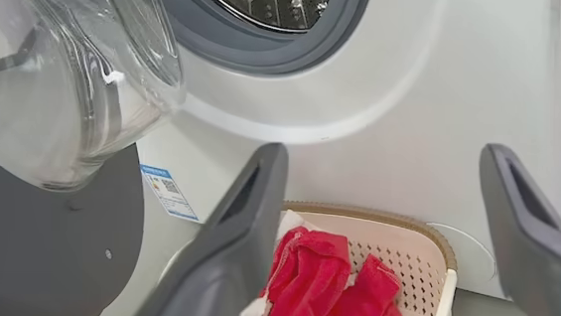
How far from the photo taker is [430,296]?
526 millimetres

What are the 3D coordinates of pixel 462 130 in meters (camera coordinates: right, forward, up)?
(0.152, 0.399, 0.022)

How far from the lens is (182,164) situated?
70.1 cm

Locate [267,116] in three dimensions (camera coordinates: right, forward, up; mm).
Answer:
(-14, 557, 47)

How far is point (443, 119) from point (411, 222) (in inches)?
5.46

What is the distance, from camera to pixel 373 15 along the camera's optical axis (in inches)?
15.46

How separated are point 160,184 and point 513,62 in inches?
22.59

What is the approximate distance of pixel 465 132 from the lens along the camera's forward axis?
398mm

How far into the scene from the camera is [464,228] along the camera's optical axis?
48.1 centimetres

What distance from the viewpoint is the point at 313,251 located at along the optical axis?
47.4 cm

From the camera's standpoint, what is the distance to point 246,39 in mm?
532

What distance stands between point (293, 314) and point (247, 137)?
199 millimetres

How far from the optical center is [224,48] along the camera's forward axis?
1.734ft

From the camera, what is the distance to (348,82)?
0.46 m

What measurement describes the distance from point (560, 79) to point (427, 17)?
0.400 feet

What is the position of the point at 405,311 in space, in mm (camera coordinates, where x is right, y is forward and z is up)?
(138, 559, -167)

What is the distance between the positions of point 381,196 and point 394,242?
0.05 metres
